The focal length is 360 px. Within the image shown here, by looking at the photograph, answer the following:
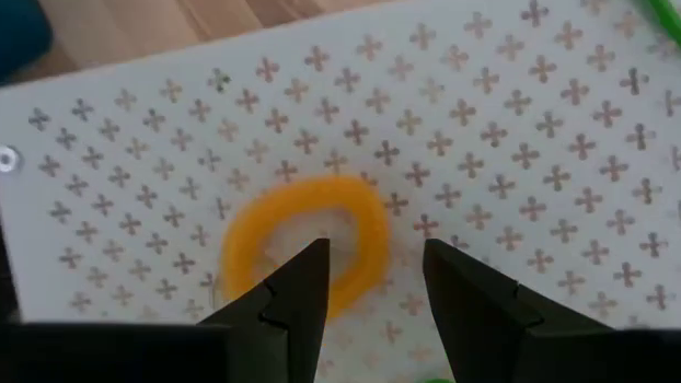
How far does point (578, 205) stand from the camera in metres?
0.105

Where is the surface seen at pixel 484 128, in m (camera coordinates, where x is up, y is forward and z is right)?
(0.019, 0.106, 0.043)

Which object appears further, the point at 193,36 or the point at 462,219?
the point at 193,36

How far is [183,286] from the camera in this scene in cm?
11.6

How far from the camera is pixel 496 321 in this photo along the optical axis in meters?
0.065

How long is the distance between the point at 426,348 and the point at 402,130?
6.7 cm

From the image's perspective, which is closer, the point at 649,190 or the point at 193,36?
the point at 649,190

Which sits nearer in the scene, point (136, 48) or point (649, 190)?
point (649, 190)

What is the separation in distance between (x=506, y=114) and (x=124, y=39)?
0.274m

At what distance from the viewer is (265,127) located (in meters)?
0.111

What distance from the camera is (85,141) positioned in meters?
0.116

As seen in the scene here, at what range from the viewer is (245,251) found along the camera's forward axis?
11.4 cm

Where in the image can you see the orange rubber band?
[372,236]

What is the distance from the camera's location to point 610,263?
104 millimetres

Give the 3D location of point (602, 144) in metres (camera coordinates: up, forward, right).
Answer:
(0.014, 0.103, 0.077)

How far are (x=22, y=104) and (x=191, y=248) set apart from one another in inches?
2.92

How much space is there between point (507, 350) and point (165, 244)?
10.2cm

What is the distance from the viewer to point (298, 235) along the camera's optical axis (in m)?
0.114
